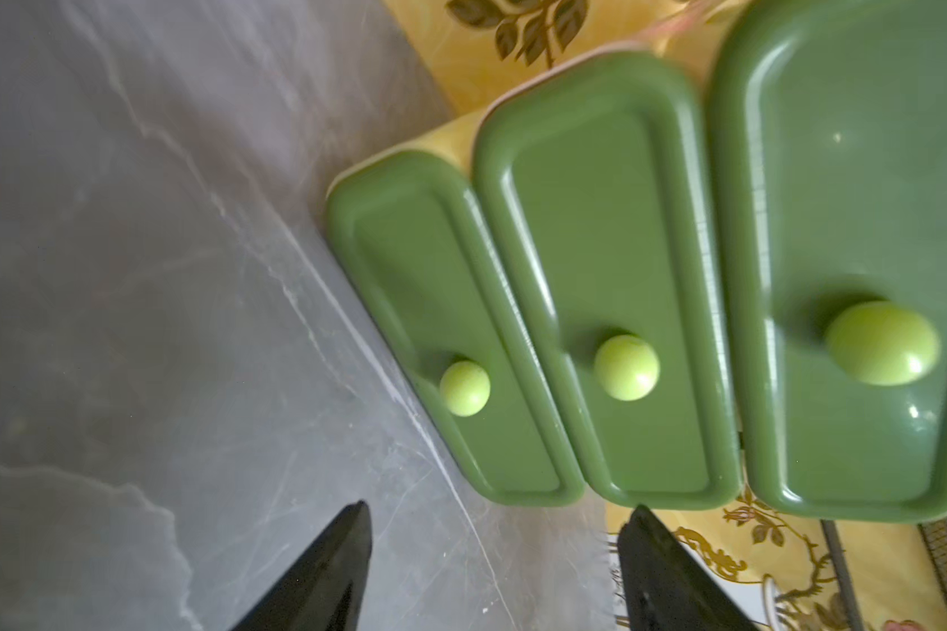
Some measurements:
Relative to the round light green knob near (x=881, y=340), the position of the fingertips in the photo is lower.
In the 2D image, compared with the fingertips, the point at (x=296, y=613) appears lower.
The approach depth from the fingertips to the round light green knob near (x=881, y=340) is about 32 millimeters.
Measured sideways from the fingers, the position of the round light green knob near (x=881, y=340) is 115 millimeters to the right.
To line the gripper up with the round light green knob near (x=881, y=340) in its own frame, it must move 31 millimeters up.
